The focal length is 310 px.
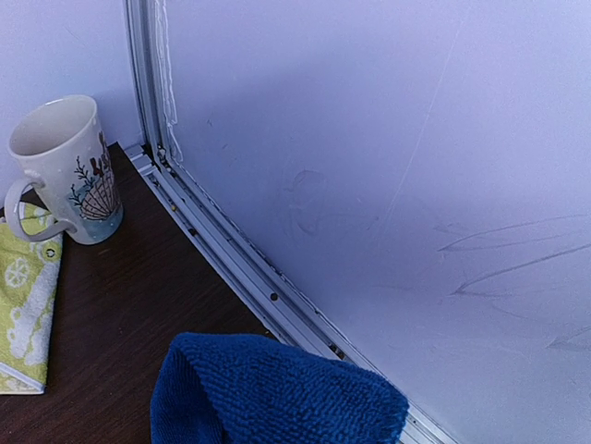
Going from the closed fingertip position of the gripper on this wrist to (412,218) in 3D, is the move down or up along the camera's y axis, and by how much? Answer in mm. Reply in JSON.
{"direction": "up", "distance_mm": 55}

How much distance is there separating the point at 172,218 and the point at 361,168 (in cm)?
22.9

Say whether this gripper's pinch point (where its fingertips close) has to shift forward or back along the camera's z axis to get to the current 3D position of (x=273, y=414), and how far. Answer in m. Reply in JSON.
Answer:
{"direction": "back", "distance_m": 0.032}

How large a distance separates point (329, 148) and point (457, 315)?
14.6cm

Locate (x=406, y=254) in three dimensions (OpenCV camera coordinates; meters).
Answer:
(0.072, 0.024, 0.203)

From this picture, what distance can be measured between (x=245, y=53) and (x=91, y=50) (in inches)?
8.70

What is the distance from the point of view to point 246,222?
1.200ft

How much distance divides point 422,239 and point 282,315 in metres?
0.180

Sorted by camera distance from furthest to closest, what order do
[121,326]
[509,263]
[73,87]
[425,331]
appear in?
[73,87], [121,326], [425,331], [509,263]

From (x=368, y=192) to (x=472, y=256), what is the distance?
0.258 feet

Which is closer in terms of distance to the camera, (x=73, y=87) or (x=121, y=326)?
(x=121, y=326)

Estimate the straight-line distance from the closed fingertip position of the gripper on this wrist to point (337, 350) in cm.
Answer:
24.7

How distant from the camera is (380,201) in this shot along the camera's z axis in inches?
7.82

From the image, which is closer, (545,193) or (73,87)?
(545,193)

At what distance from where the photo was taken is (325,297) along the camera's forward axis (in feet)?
1.035

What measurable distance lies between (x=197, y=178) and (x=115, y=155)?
0.124m

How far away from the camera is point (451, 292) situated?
187 mm

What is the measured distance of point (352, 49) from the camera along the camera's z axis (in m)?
0.156

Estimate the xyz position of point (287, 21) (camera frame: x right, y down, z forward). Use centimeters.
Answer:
(-0.8, -12.8, 17.5)

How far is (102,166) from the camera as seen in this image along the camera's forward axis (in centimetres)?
24.9

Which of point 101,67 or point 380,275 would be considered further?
point 101,67

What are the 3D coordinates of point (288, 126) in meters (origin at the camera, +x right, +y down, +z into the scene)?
(-0.009, -0.070, 0.228)

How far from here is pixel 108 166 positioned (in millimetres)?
264

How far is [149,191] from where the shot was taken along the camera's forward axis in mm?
350

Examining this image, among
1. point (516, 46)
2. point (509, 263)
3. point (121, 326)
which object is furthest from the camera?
point (121, 326)

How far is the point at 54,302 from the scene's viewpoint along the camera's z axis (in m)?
0.244

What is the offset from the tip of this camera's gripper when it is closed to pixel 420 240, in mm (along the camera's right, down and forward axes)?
(74, -42, 95)
